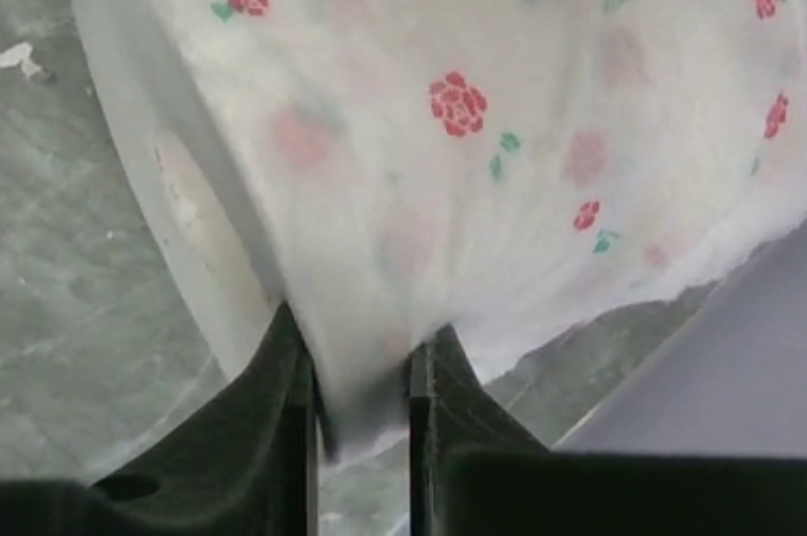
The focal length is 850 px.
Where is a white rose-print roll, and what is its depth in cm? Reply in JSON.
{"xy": [462, 110], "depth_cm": 12.9}
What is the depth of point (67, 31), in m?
0.184
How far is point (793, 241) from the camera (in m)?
0.440
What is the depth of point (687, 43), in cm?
14.4
